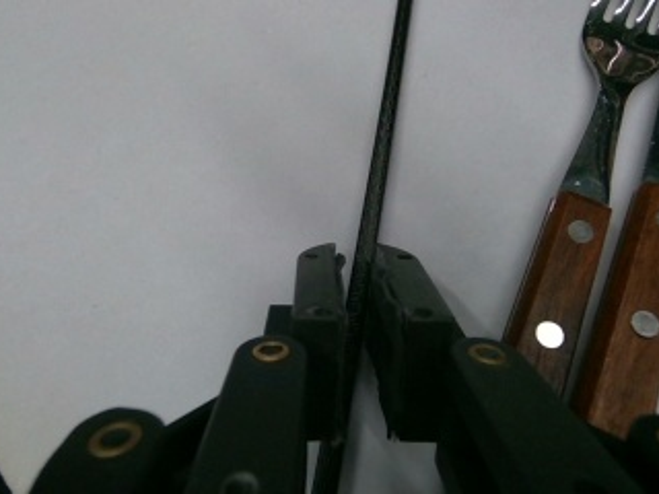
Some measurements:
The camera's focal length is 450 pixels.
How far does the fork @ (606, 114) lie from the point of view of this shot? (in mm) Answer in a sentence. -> The fork @ (606, 114) has a depth from the camera of 125 mm.
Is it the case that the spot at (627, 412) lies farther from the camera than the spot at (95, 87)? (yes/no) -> no
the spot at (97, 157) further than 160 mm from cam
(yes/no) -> no
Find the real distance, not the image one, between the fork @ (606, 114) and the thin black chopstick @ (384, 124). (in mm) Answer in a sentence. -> The vector from the fork @ (606, 114) to the thin black chopstick @ (384, 124) has a length of 60 mm.
